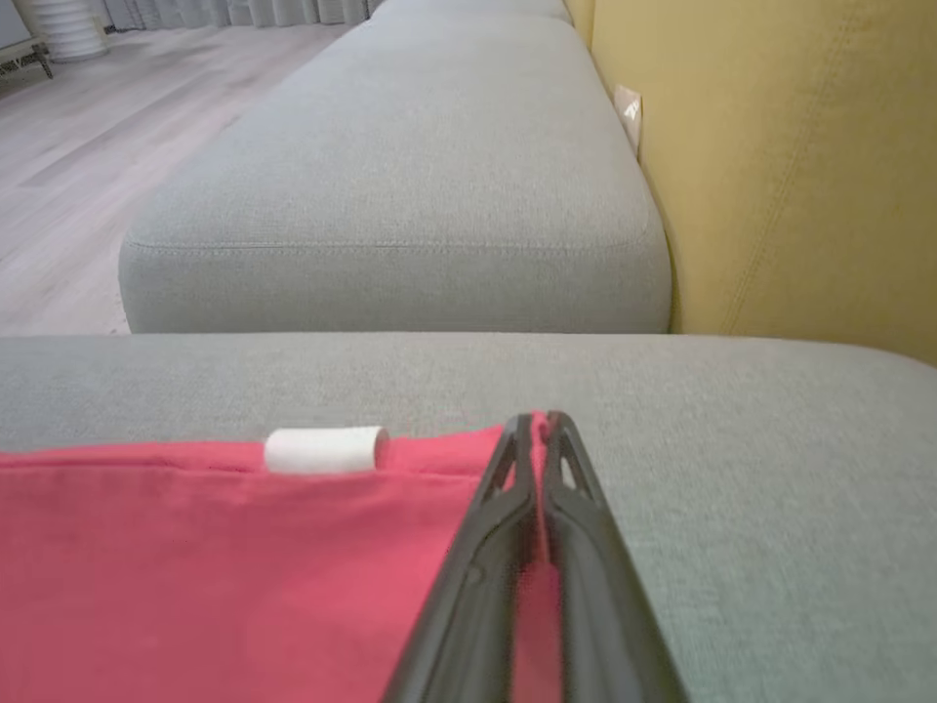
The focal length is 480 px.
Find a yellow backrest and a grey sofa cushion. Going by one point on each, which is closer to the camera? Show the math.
Yellow backrest: pixel (898, 144), depth ≈ 31.4 cm
Grey sofa cushion: pixel (417, 198), depth ≈ 45.7 cm
Compare the depths: 31.4 < 45.7
Answer: yellow backrest
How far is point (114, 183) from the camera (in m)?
1.283
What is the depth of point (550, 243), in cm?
44.8
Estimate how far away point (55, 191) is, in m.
1.247
